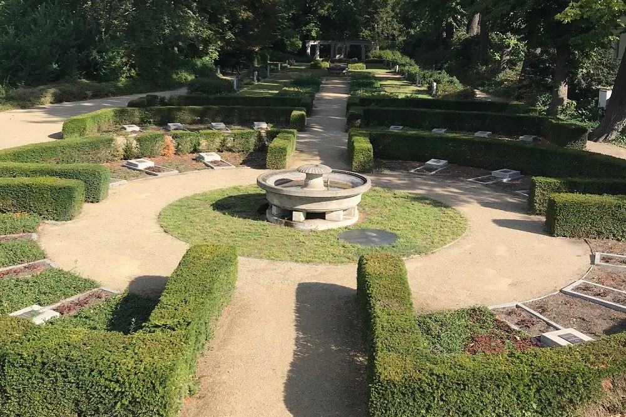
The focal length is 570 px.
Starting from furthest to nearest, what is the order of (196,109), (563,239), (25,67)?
(25,67)
(196,109)
(563,239)

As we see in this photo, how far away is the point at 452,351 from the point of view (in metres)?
7.69

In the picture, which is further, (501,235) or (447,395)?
(501,235)

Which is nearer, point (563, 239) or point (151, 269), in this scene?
point (151, 269)

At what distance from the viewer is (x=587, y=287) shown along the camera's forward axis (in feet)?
32.8

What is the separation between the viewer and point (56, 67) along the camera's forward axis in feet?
120

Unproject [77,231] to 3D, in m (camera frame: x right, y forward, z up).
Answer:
(-5.19, 12.62, -0.50)

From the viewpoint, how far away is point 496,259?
448 inches

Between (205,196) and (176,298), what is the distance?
7.85m

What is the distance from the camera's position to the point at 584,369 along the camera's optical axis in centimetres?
620

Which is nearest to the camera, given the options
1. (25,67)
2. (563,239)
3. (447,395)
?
(447,395)

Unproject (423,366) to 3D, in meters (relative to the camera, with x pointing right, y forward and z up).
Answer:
(1.19, 6.18, -1.71)

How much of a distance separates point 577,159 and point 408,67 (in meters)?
38.1

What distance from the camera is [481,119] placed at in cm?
2573

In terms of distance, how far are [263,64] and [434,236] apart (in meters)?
50.5

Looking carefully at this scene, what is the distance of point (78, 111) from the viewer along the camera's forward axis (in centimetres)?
2973

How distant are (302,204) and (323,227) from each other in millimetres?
715

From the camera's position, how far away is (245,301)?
941 centimetres

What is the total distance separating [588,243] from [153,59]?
120 ft

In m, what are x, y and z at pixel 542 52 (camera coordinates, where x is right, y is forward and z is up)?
(14.18, 35.44, 9.64)

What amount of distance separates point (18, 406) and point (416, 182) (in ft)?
44.3

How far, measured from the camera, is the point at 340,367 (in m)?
7.52
